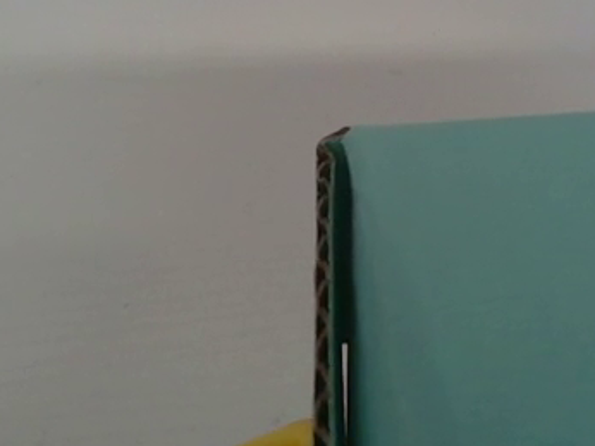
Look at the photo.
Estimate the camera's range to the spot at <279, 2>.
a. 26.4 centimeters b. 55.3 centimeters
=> a
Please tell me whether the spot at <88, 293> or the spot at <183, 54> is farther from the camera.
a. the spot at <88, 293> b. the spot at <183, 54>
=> b
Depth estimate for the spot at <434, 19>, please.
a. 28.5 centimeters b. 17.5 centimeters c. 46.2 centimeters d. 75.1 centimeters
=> a
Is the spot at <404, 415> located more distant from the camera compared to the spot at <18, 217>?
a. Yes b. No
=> b
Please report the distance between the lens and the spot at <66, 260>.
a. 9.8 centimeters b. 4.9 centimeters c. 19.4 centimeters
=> c
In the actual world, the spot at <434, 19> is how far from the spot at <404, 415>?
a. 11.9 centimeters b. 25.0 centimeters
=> b
